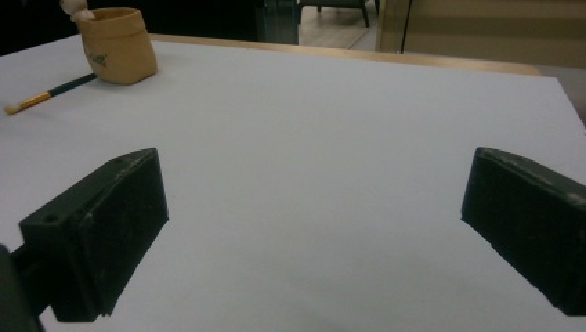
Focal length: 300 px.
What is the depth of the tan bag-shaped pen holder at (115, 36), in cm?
35.9
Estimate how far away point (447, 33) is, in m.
1.37
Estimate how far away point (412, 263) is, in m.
0.16
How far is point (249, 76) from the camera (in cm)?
38.3
